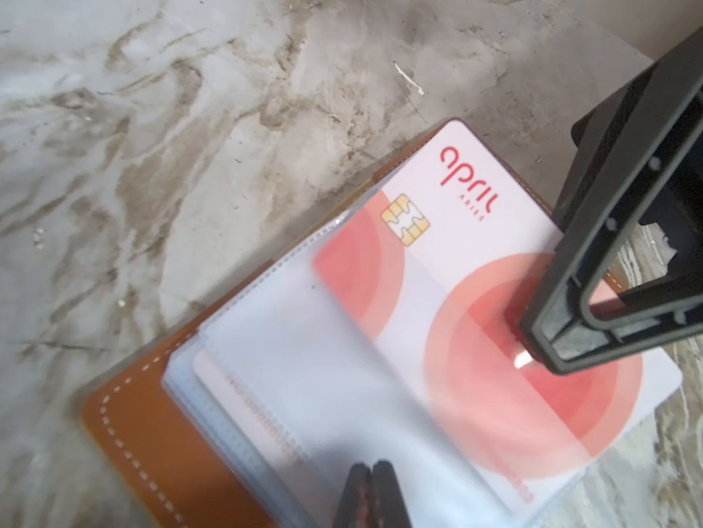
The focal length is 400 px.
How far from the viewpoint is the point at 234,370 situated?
0.334ft

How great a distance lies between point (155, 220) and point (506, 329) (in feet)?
0.34

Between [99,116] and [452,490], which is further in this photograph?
[99,116]

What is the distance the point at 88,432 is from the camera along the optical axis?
0.323ft

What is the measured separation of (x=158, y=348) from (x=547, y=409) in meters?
0.10

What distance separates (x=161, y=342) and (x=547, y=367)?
3.89 inches

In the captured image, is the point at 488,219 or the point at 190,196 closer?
the point at 488,219

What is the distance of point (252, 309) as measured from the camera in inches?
4.17

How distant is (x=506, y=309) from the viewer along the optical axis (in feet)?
0.33

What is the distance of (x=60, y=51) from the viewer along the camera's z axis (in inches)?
5.36

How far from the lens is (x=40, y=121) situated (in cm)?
12.5

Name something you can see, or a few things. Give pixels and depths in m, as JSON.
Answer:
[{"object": "open tan leather card holder", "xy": [143, 443], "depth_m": 0.097}, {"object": "white credit card", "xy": [461, 231], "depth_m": 0.103}, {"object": "marble counter", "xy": [177, 70], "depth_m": 0.145}]

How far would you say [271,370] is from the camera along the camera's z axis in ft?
0.34

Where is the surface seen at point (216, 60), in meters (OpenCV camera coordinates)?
(-0.049, -0.070, 0.151)

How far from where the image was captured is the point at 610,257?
3.57 inches

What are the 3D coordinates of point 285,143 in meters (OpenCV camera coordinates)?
(-0.023, -0.040, 0.145)
